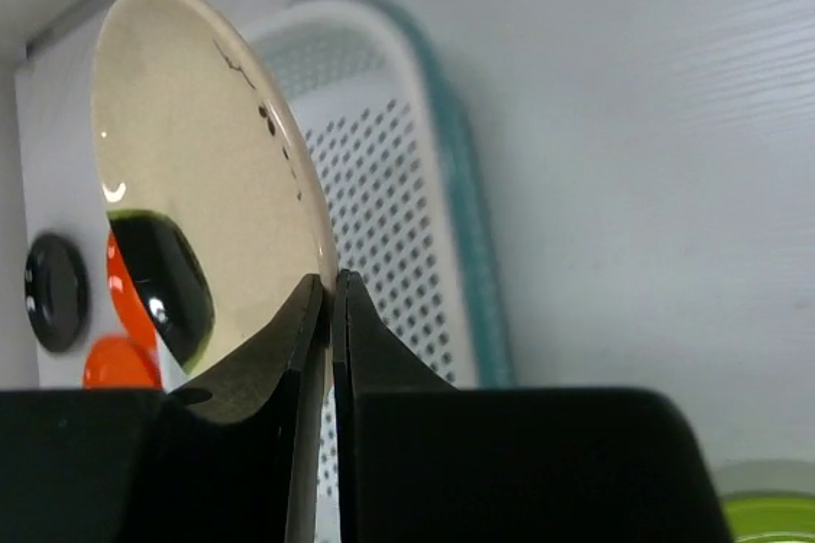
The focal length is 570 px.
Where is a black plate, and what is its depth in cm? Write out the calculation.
Location: (54, 271)
Edges: (56, 235), (56, 352)
Apparent size = 352 − 235 = 117 px
Real size ≈ 14.4 cm
Distance from the camera = focal length × real size / apparent size = 570 × 14.4 / 117 = 70.2 cm
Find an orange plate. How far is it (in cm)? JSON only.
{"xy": [117, 365], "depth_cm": 59.6}
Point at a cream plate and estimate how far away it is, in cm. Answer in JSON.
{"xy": [199, 142], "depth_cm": 19.7}
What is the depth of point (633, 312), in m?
0.284
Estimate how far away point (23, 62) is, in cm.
75.7
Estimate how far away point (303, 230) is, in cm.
17.1
